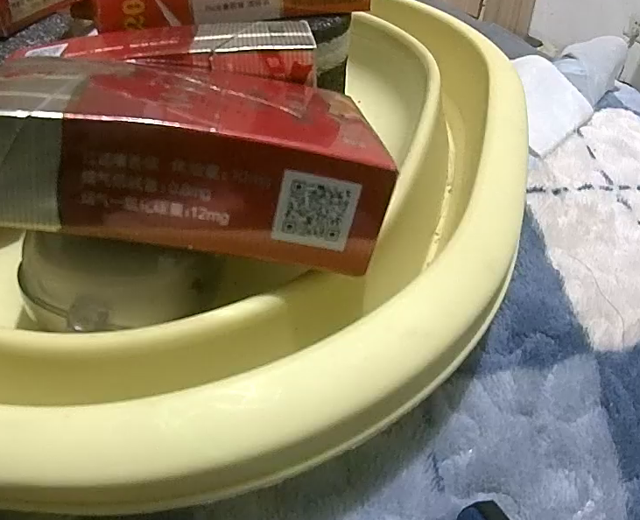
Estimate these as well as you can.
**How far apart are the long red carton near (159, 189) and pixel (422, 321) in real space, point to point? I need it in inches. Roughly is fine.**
Roughly 2 in.

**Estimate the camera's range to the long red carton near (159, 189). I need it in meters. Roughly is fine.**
The long red carton near (159, 189) sits about 0.08 m away.

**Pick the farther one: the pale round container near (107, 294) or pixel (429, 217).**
It's pixel (429, 217).

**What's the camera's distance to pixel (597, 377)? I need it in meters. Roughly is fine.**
About 0.13 m from the camera.

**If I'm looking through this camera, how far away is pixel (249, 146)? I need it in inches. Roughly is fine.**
3 in.

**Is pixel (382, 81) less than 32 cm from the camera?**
yes

